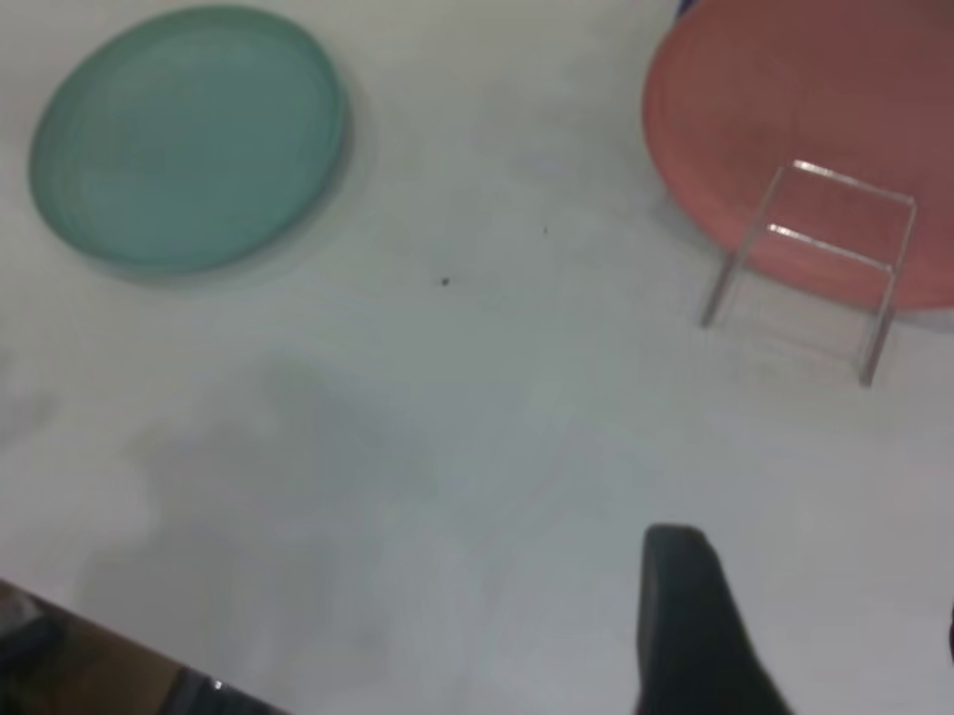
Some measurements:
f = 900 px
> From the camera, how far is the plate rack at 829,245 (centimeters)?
I'd estimate 47 centimeters.
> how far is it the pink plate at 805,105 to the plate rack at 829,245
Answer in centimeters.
Just about 7 centimeters.
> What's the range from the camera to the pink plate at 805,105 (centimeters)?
I'd estimate 47 centimeters.
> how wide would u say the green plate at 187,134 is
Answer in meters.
Around 0.20 meters across.
